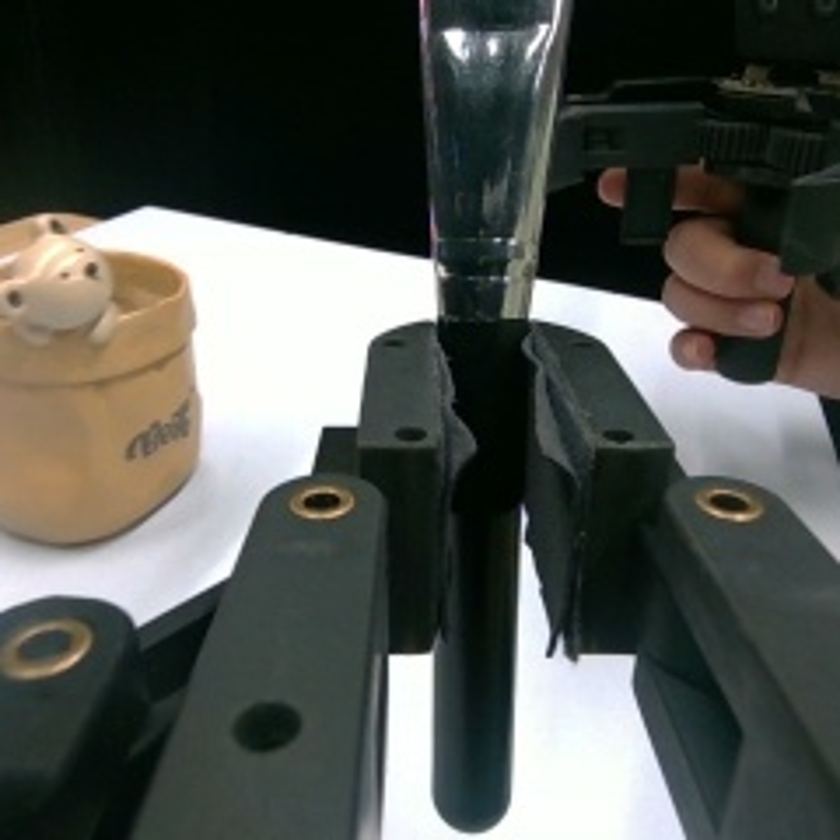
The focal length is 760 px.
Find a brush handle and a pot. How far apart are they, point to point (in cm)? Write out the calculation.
Brush handle: pixel (481, 670), depth ≈ 9.9 cm
Pot: pixel (71, 421), depth ≈ 23.6 cm
Difference across the image ≈ 12.2 cm
Depth difference = 23.6 − 9.9 = 13.7 cm
Total distance = √(difference across the image² + depth difference²) = √(12.2² + 13.7²) = 18.3 cm
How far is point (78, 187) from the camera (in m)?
1.21
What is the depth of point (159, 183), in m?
1.14
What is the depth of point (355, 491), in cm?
7.5
